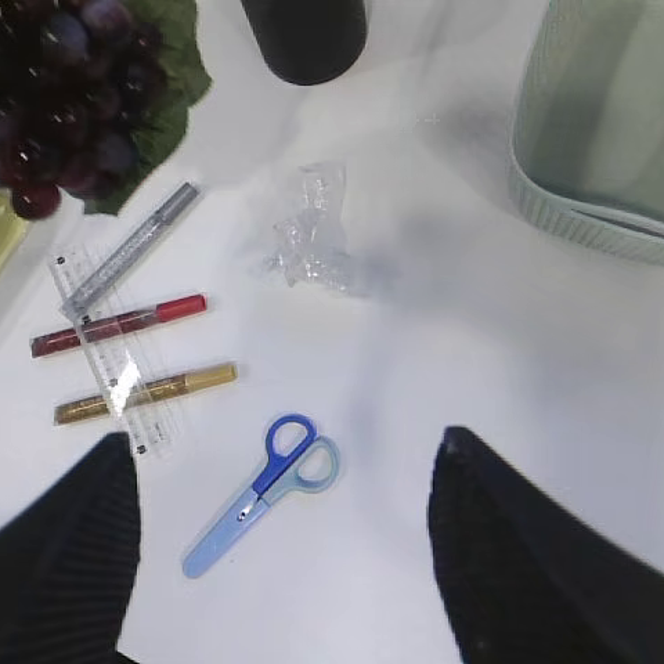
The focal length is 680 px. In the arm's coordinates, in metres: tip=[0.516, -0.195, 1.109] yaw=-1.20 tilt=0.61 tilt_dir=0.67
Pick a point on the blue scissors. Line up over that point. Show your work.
Blue scissors: at (281, 477)
Spot straight below the gripper: (373, 421)
Offset right in the image ~ -0.060 m
Offset up in the image ~ -0.035 m
Image right, in the arm's axes = (cos(yaw), sin(yaw)) = (cos(-1.20), sin(-1.20)) = (0.362, -0.932)
Image up, in the arm's axes = (-sin(yaw), cos(yaw)) = (0.932, 0.362)
Move = offset right * image right + offset up * image up = -0.060 * (0.362, -0.932) + (-0.035) * (0.932, 0.362) = (-0.054, 0.043) m
New position = tip + move = (0.516, -0.195) + (-0.054, 0.043) = (0.462, -0.152) m
Distance to move = sqrt((-0.054)**2 + 0.043**2) = 0.069 m
Lined up already (within 0.02 m)? 0.069 >= 0.02, so no
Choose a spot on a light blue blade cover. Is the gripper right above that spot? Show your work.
Light blue blade cover: at (230, 529)
Spot straight below the gripper: (373, 421)
Offset right in the image ~ -0.093 m
Offset up in the image ~ -0.067 m
Image right, in the arm's axes = (cos(yaw), sin(yaw)) = (cos(-1.20), sin(-1.20)) = (0.362, -0.932)
Image up, in the arm's axes = (-sin(yaw), cos(yaw)) = (0.932, 0.362)
Move = offset right * image right + offset up * image up = -0.093 * (0.362, -0.932) + (-0.067) * (0.932, 0.362) = (-0.096, 0.062) m
New position = tip + move = (0.516, -0.195) + (-0.096, 0.062) = (0.420, -0.133) m
Distance to move = sqrt((-0.096)**2 + 0.062**2) = 0.114 m
Lined up (within 0.02 m)? 0.114 >= 0.02, so no
